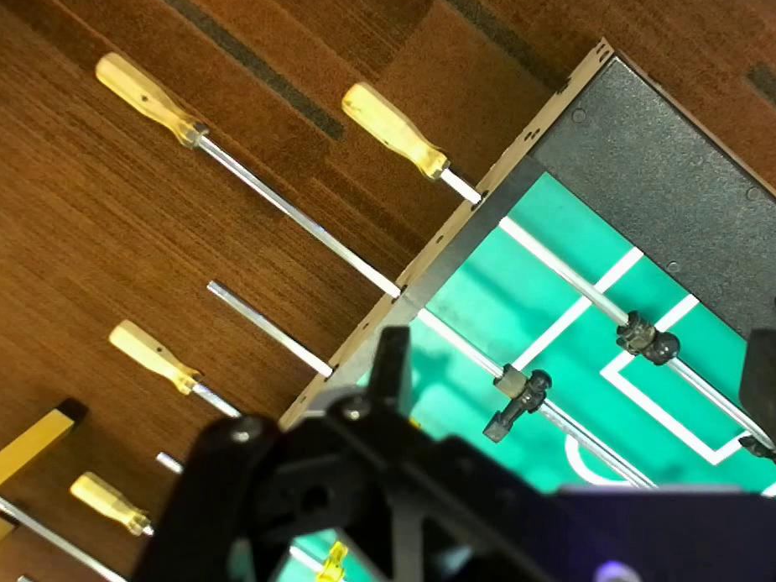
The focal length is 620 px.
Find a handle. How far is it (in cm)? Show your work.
Location: (377, 117)
Edge pixels: (347, 90), (442, 171)
Size in the image = sqrt((442 - 347)^2 + (171 - 90)^2) = 125 px
Physical size: about 12.3 cm
Distance = focal length * physical size / size in the image = 620 * 12.3 / 125 = 61.0 cm
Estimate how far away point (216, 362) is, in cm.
187.3
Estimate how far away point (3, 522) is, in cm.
206.6
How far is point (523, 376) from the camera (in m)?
0.779
